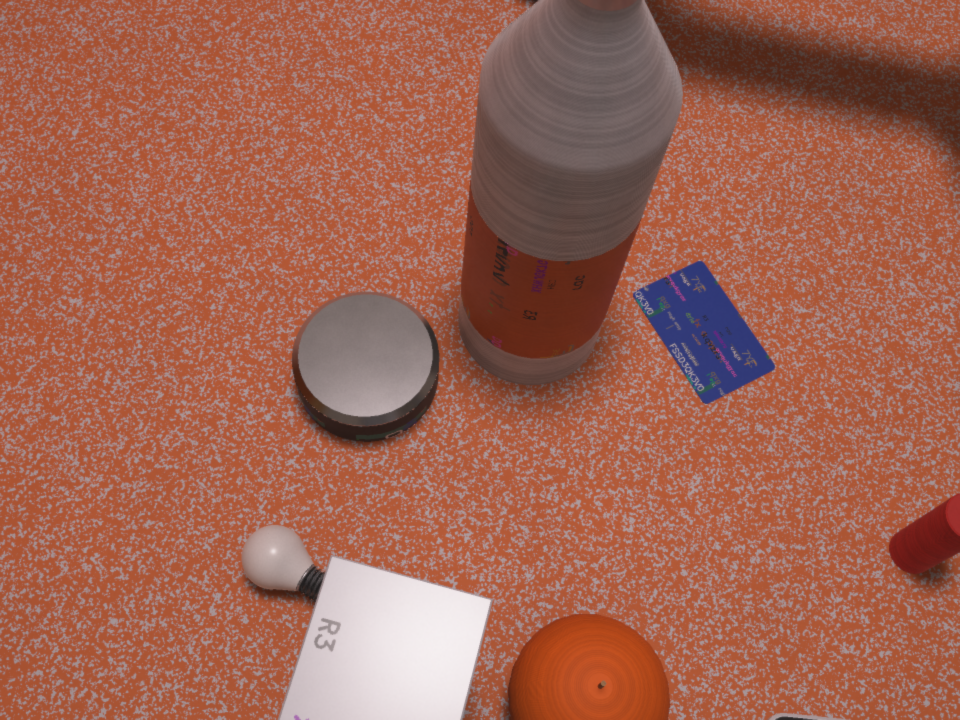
How much distance separates the camera from the card at (x=703, y=332)? I need it in millimeters. 690mm
How much distance separates the camera from the bulb at (x=280, y=562)? I need it in millimeters. 584mm
How much distance separates the camera from the can at (x=366, y=366)? I need it in millimeters. 630mm
How much distance separates the camera from the spot at (x=321, y=579)? I need it in millimeters. 593mm
How much distance separates the camera from the spot at (x=462, y=167)? I need it in millimeters. 730mm
